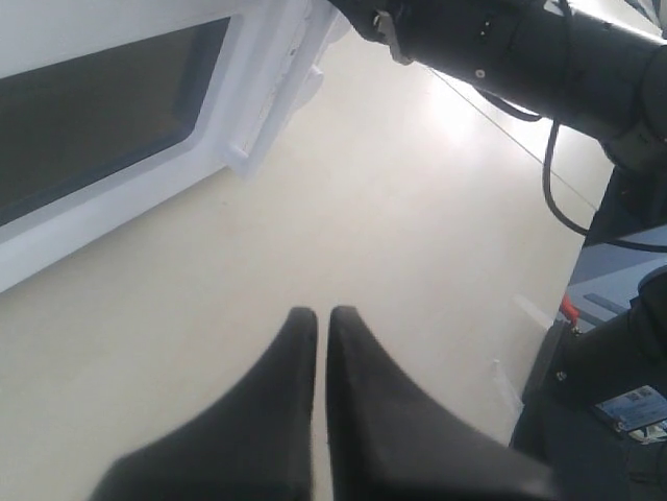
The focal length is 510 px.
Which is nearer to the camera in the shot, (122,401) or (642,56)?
(642,56)

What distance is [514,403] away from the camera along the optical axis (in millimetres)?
502

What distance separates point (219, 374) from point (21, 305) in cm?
15.1

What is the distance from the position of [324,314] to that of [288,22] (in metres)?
0.306

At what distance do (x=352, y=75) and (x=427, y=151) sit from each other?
6.32 inches

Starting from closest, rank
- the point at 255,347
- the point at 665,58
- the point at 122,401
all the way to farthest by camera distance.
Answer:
the point at 665,58, the point at 122,401, the point at 255,347

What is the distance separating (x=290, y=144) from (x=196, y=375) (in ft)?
0.982

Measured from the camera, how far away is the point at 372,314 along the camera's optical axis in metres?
0.498

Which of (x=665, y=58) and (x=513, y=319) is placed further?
(x=513, y=319)

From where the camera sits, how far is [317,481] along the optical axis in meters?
0.390

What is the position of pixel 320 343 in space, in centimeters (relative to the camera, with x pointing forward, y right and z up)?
(9.8, -0.2, -2.2)

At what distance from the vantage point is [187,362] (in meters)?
0.397

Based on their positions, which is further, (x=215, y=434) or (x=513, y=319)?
(x=513, y=319)

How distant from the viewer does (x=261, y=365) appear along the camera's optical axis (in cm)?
8.7

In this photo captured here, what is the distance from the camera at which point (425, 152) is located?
0.702 metres

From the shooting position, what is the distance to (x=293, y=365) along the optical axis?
8.7 cm

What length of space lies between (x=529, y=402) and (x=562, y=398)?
0.127ft

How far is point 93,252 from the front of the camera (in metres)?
0.422

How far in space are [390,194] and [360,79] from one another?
222 millimetres

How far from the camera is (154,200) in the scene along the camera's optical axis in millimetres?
444

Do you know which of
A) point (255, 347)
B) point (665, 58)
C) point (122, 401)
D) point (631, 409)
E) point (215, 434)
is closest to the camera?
point (215, 434)

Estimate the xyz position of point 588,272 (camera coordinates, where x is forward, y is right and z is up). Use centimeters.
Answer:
(125.7, 62.4, -11.1)

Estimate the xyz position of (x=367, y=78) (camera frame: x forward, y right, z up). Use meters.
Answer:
(0.760, 0.053, 0.219)
